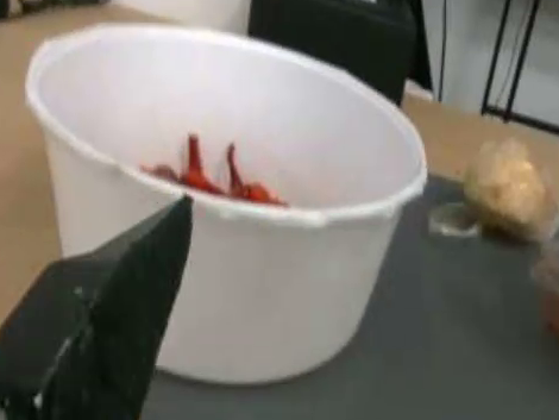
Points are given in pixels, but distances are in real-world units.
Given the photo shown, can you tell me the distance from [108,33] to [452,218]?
30.9 cm

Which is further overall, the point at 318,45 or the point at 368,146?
the point at 318,45

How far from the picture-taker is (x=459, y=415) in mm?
326

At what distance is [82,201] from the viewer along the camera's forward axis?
11.50 inches

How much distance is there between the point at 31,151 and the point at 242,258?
279 millimetres

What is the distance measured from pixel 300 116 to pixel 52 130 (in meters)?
0.204

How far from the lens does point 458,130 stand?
0.737m

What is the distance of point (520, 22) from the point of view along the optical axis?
113.41 inches

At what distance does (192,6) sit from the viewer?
2.774 feet

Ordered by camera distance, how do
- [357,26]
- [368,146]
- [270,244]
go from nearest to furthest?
1. [270,244]
2. [368,146]
3. [357,26]

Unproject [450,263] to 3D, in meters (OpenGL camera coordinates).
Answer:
(0.141, -0.033, -0.460)

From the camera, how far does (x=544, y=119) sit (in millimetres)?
3058

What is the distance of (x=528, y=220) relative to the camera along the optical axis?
49.0 centimetres

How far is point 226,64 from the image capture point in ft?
1.495

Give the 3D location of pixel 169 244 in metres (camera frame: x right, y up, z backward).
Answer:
(-0.021, -0.005, -0.120)

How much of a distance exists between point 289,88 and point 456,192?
0.220 metres

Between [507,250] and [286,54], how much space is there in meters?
0.236

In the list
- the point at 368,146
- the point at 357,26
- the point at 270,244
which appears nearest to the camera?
the point at 270,244

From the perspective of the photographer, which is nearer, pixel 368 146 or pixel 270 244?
pixel 270 244

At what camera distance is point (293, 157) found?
450mm

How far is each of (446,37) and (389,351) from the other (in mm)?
2859

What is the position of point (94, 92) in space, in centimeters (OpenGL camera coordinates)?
(-11.6, 5.7, -39.3)
